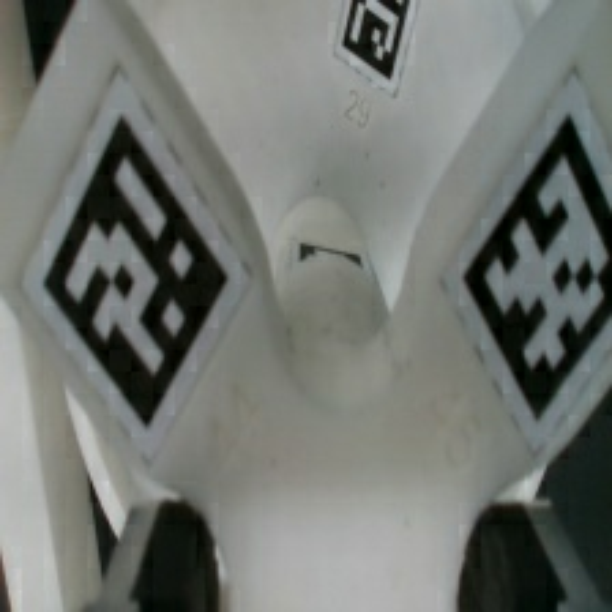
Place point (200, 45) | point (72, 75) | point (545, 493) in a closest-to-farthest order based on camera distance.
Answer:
point (72, 75), point (200, 45), point (545, 493)

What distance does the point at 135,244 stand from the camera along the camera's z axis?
6.0 centimetres

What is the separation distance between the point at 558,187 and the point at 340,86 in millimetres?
119

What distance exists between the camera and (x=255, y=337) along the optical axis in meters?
0.06

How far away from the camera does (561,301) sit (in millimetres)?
61

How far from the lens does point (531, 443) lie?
2.63 inches

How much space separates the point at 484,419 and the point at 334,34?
120 mm

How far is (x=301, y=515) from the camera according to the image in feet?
0.23

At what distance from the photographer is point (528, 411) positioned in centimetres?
6.5

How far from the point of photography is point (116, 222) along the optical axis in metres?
0.06

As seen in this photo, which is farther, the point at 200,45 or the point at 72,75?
the point at 200,45

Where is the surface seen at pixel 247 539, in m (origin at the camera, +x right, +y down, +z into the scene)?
(-0.011, 0.022, 0.072)

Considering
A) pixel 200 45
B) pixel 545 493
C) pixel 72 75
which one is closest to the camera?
pixel 72 75

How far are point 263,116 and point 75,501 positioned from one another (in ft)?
0.40

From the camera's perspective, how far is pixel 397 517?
0.235 ft

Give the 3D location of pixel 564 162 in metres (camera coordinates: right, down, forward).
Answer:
(0.034, -0.010, 0.057)

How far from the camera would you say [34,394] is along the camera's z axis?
165mm

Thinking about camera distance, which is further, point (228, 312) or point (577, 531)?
point (577, 531)

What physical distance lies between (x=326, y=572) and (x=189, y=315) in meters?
0.03

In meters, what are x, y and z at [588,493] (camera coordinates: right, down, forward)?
(0.130, 0.050, 0.202)

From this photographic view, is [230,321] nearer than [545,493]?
Yes

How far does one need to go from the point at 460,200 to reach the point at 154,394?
4.8 centimetres
